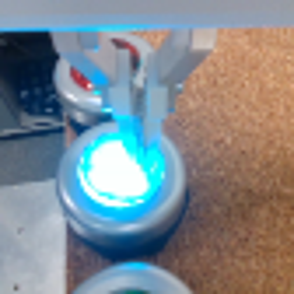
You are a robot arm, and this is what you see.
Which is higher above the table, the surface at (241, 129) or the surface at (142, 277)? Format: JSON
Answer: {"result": "surface at (142, 277)"}
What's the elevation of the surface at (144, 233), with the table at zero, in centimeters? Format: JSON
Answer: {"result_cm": 2.9}
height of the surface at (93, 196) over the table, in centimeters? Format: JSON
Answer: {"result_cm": 3.9}
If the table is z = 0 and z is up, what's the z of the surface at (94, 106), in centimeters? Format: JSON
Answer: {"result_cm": 3.3}
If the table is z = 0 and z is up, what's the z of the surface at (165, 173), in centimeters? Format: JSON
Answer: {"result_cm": 3.6}
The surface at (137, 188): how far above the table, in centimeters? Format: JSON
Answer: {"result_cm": 4.2}
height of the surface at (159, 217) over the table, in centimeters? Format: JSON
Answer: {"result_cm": 3.3}
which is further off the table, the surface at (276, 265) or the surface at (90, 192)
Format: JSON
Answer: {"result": "surface at (90, 192)"}
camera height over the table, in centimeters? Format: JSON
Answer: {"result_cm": 19.9}
